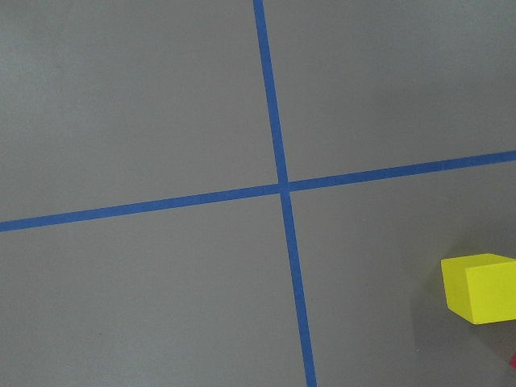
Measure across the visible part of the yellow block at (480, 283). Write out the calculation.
True size ≈ 6.2 cm
Edges: (477, 255), (486, 322)
Apparent size = √((486 - 477)² + (322 - 255)²) = 68 px
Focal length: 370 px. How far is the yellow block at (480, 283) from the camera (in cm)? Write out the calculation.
Distance from the camera = focal length · true size / apparent size = 370 · 6.2 / 68 = 33.7 cm
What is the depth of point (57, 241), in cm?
38.5
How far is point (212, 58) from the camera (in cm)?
38.2
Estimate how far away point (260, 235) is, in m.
0.379
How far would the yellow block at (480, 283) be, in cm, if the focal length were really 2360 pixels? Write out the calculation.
Distance from the camera = focal length · true size / apparent size = 2360 · 6.2 / 68 = 215.2 cm
